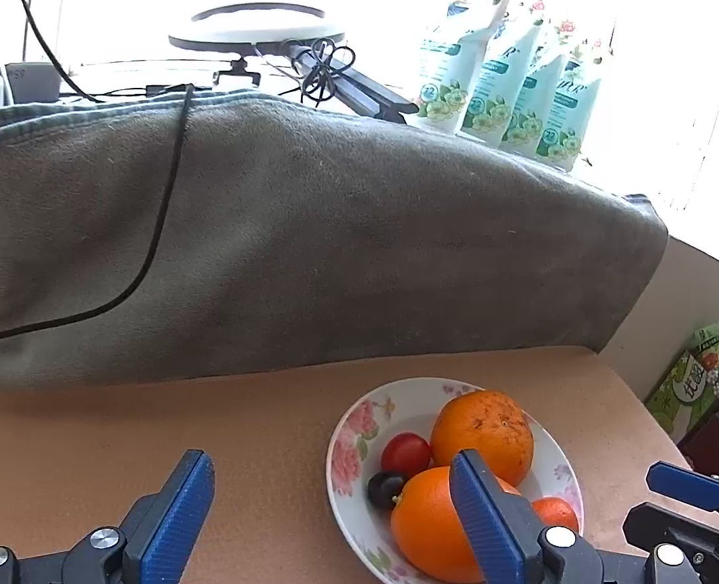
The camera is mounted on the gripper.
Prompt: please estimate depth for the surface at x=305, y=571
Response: It's 7.1 inches away.

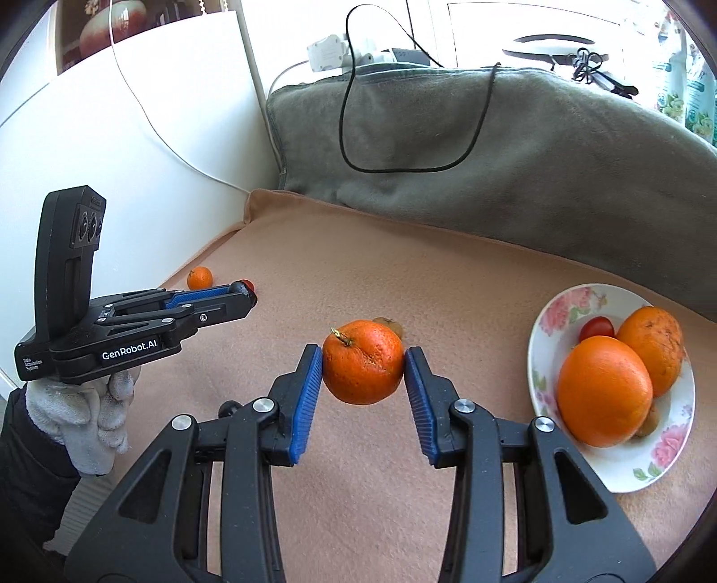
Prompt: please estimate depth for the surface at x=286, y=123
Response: It's 14.1 inches away.

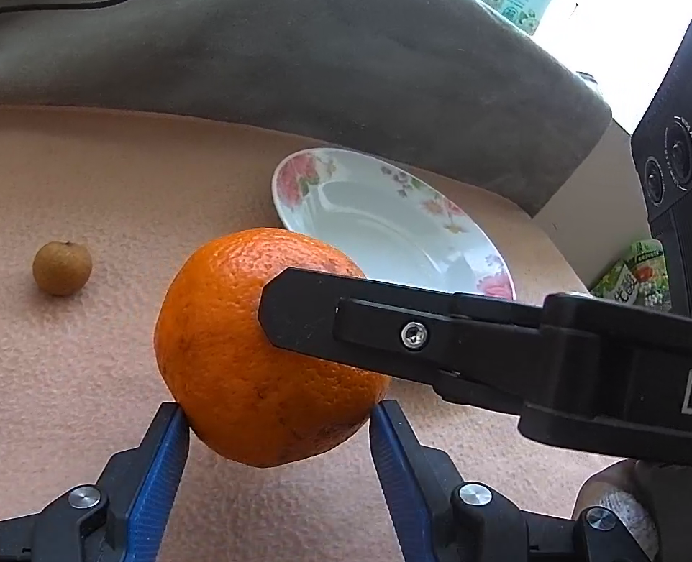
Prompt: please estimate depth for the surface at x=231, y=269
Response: It's 4.3 inches away.

